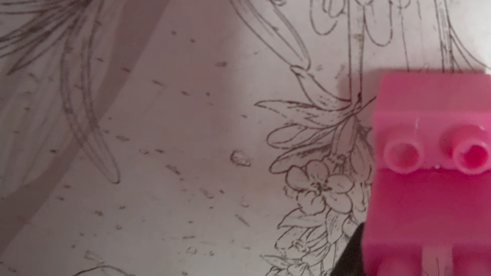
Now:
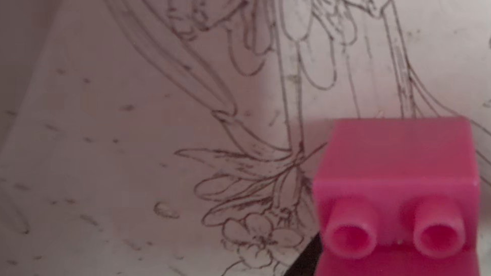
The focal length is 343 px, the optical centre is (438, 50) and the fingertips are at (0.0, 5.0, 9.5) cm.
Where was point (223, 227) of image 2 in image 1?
[287, 174]
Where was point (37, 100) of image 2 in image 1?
[150, 58]
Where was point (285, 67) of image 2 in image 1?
[352, 27]
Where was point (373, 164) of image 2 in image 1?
[425, 99]
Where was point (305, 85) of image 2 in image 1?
[367, 43]
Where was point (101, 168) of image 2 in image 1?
[191, 119]
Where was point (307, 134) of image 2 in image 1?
[365, 85]
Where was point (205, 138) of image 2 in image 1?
[282, 90]
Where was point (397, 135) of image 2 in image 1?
[438, 81]
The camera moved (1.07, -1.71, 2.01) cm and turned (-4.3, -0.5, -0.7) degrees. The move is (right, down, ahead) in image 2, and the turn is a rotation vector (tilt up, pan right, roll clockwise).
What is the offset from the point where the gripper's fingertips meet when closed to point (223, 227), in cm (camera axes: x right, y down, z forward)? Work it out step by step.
Same point in image 1: (287, 174)
Lens distortion: small
Without the rotation = (287, 174) rotated by (4.3, 0.5, 0.7) degrees = (293, 143)
Shift in y = 143 - 227 = -84 px
Pixels from centre = 143 - 50 = 93 px
Depth = (focal length * move down - pixels from centre * move ahead) / shift = (343 * (-1.71) - 93 * 2.01) / (-84) = (-586.53 - 186.93) / (-84) = -773.46 / (-84) = 9.2 cm
Right of the camera ≈ -5.8 cm
Down from the camera ≈ 4.5 cm
From the fingertips = (right, down, depth) - fingertips = (-5.8, 4.5, 9.2) - (0.0, 5.0, 9.5) = (-5.8, -0.5, -0.3) cm
Between the fingers? no
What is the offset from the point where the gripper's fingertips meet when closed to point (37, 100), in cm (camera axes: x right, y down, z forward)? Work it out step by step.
Same point in image 1: (150, 58)
Lens distortion: small
Without the rotation = (150, 58) rotated by (4.3, 0.5, 0.7) degrees = (155, 29)
Shift in x = 155 - 37 = 118 px
Pixels from centre = 155 - 438 = -283 px
Depth = (focal length * move right - pixels from centre * move ahead) / shift = (343 * 1.07 - (-283) * 2.01) / 118 = (367.01 - (-568.83)) / 118 = 935.84 / 118 = 7.9 cm
Right of the camera = (x - centre x) * depth / focal length = (37 - 438) * 7.9 / 343 = -9.2 cm
Down from the camera = (y - centre y) * depth / focal length = (100 - 50) * 7.9 / 343 = 1.2 cm
From the fingertips = (right, down, depth) - fingertips = (-9.2, 1.2, 7.9) - (0.0, 5.0, 9.5) = (-9.2, -3.8, -1.6) cm
Between the fingers? no
